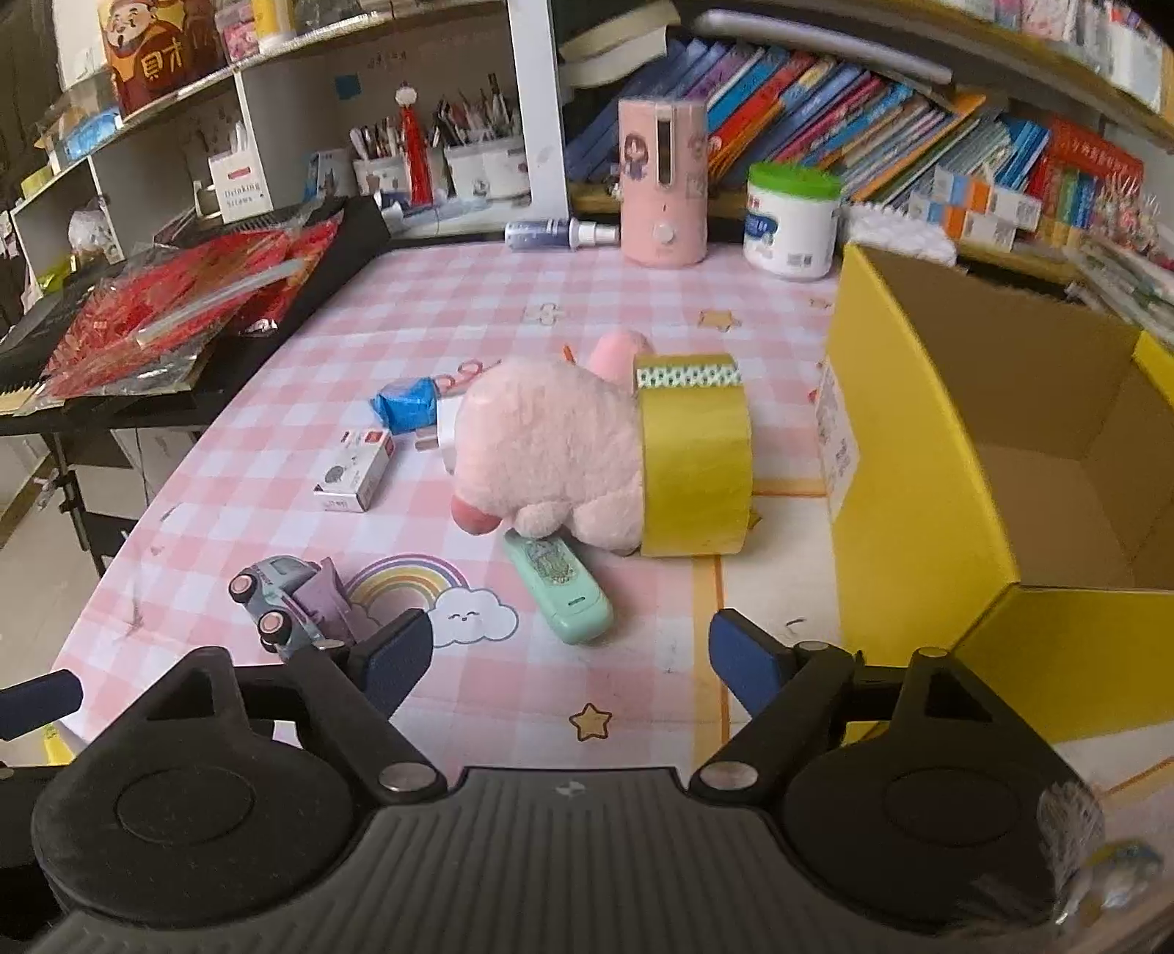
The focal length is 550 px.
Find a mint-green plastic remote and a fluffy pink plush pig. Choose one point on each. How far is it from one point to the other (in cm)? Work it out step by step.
Mint-green plastic remote: pixel (560, 587), depth ≈ 22.5 cm
Fluffy pink plush pig: pixel (547, 456), depth ≈ 22.1 cm
Offset across the image ≈ 5.4 cm
Depth offset = 22.5 − 22.1 = 0.4 cm
Distance = √(offset across the image² + depth offset²) = √(5.4² + 0.4²) = 5.4 cm
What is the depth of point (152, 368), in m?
0.351
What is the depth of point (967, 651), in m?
0.111
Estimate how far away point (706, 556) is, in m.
0.255
